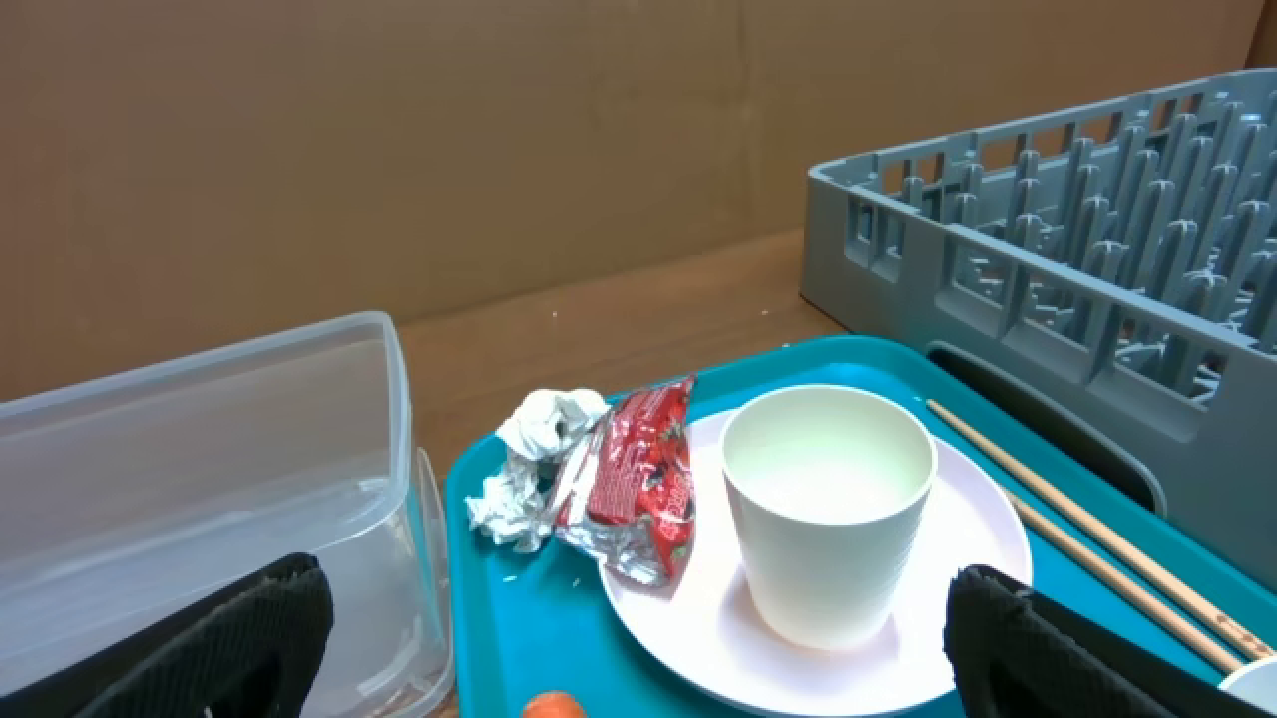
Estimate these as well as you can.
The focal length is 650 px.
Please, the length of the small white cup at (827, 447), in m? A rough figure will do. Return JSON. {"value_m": 0.10}
